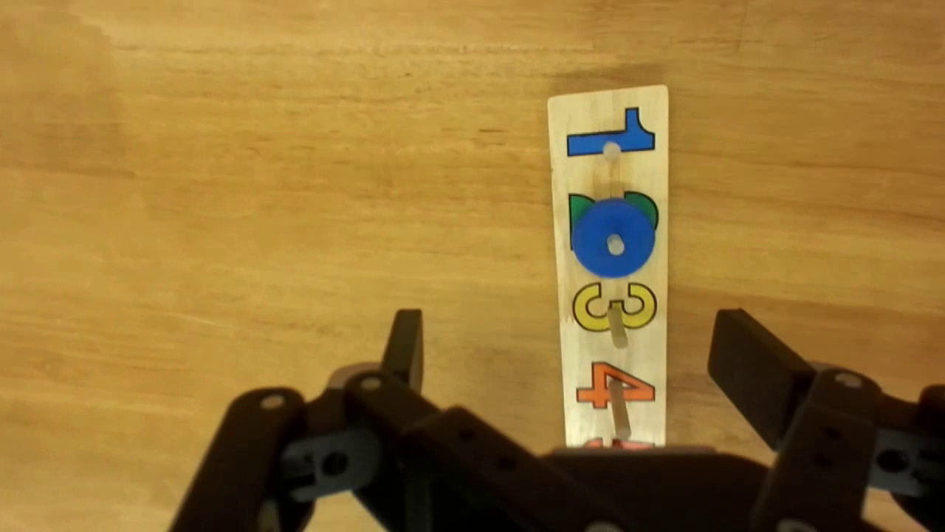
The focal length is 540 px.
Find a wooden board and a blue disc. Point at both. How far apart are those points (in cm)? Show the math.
Wooden board: pixel (608, 126), depth ≈ 25.1 cm
Blue disc: pixel (611, 216), depth ≈ 25.5 cm
Gap in the image plane ≈ 4.2 cm
Depth gap = 25.5 − 25.1 = 0.4 cm
Distance = √(gap in the image plane² + depth gap²) = √(4.2² + 0.4²) = 4.2 cm
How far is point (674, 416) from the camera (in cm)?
30.1
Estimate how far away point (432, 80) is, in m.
0.26
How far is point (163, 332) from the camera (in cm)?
33.0
